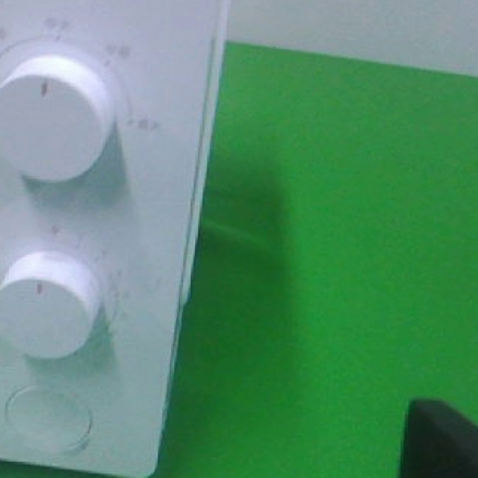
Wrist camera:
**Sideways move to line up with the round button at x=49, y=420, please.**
left: 5.7 cm

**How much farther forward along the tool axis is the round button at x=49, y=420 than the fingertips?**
approximately 16.2 cm

